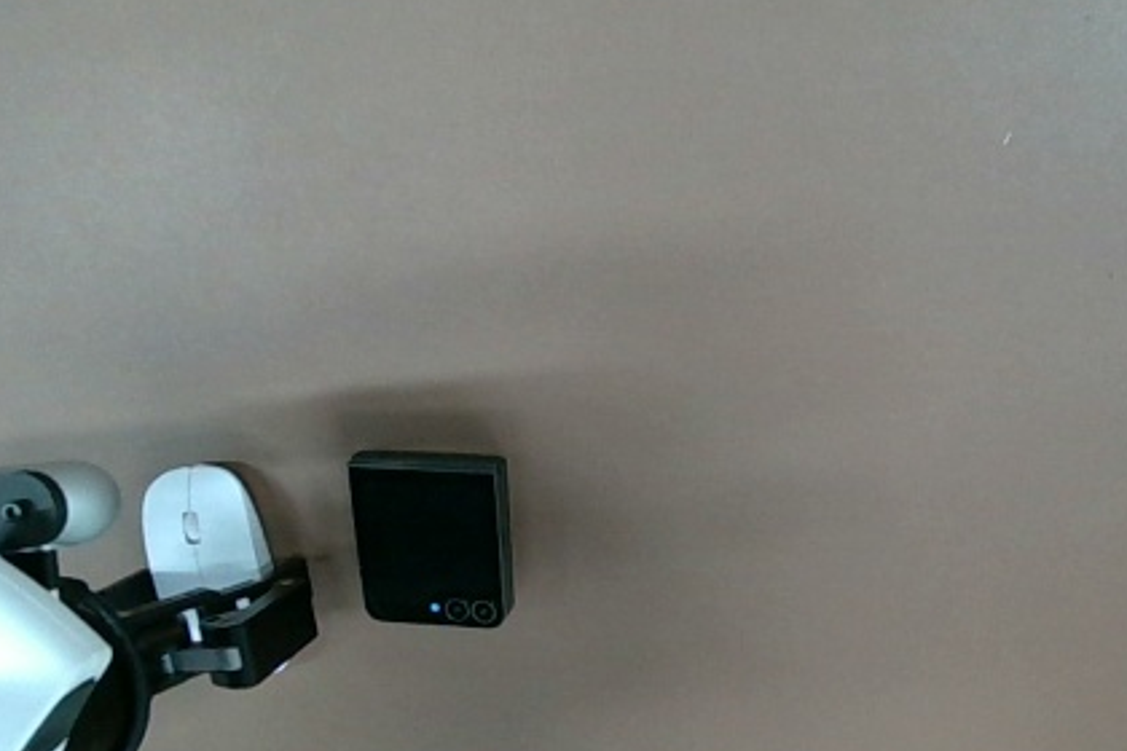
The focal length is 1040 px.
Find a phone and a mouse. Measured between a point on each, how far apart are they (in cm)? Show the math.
Phone: at (425, 535), depth ≈ 48.8 cm
Mouse: at (199, 521), depth ≈ 49.4 cm
Difference in the image plane ≈ 11.0 cm
Depth difference = 49.4 − 48.8 = 0.6 cm
Distance = √(difference in the image plane² + depth difference²) = √(11.0² + 0.6²) = 11.0 cm
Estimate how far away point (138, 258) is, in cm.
47.9
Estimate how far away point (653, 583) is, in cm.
50.1
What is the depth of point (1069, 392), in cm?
44.7
